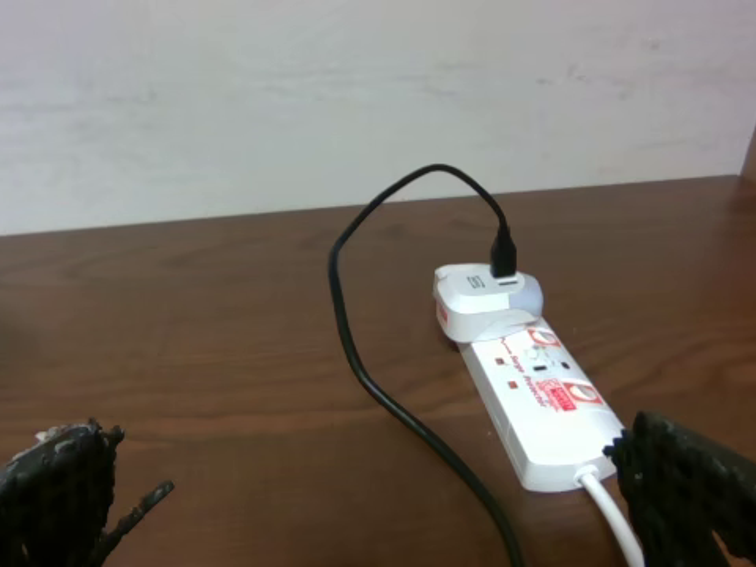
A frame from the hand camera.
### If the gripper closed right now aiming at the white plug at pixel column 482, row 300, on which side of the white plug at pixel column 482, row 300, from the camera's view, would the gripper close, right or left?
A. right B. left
B

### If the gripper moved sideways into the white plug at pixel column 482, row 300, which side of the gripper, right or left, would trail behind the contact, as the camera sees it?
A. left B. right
A

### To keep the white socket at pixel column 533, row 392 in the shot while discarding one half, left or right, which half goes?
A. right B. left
B

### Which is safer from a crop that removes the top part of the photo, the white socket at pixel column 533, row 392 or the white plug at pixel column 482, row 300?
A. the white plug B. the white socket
B

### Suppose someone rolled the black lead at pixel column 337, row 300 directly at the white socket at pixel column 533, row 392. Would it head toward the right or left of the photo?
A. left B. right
B

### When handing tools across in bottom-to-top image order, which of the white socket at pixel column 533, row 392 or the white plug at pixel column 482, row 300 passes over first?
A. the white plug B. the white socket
B

